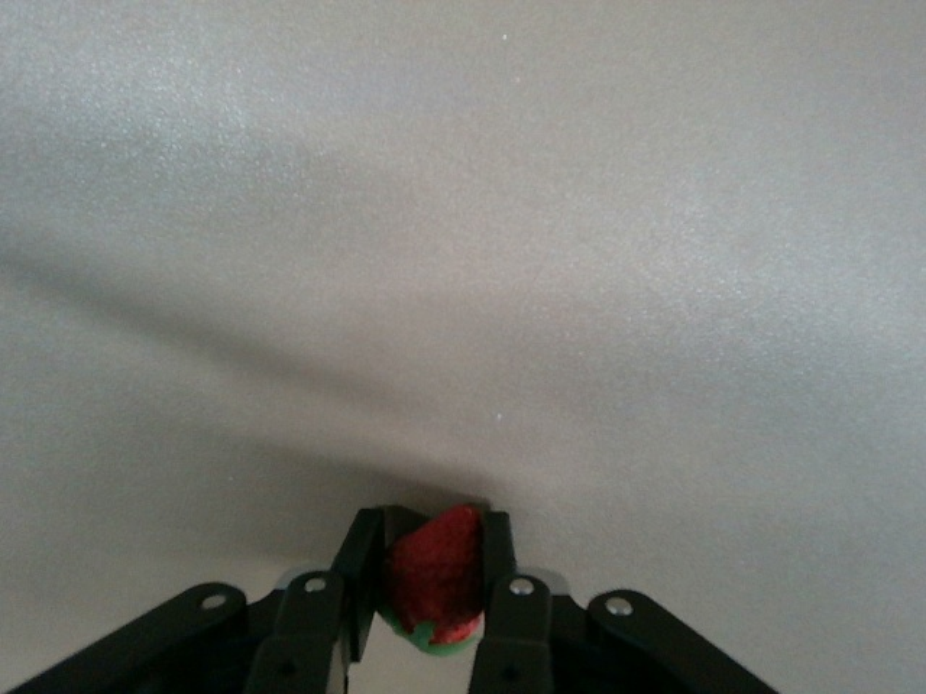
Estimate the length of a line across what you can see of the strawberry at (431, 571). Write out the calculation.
Actual size ≈ 3.1 cm
Endpoints: (431, 521), (431, 651)
Apparent size = 651 - 521 = 130 px
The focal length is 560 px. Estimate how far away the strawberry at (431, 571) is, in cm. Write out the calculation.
Depth = focal length × actual size / apparent size = 560 × 3.1 / 130 = 13.4 cm
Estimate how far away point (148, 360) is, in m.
0.147
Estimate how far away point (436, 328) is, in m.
0.149
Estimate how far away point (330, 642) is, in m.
0.092
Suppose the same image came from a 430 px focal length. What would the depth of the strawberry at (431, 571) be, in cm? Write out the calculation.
Depth = focal length × actual size / apparent size = 430 × 3.1 / 130 = 10.3 cm
